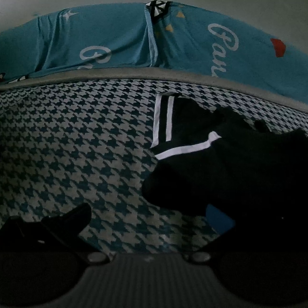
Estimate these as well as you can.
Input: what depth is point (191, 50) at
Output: Approximately 34.1 cm.
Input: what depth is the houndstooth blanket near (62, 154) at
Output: Approximately 22.1 cm.
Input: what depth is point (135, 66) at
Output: Approximately 36.0 cm.
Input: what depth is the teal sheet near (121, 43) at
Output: Approximately 33.2 cm.
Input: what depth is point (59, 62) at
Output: Approximately 34.4 cm.
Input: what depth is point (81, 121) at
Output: Approximately 25.9 cm.
